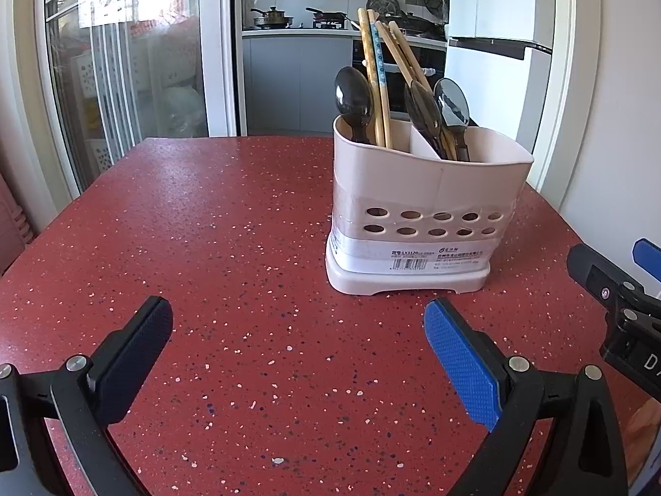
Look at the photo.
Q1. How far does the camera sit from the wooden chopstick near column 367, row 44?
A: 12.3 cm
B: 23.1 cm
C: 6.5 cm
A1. B

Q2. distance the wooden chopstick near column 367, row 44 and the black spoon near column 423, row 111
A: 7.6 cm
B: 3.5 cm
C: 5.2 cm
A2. A

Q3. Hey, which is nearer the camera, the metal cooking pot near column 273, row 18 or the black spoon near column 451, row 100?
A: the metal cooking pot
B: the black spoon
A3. B

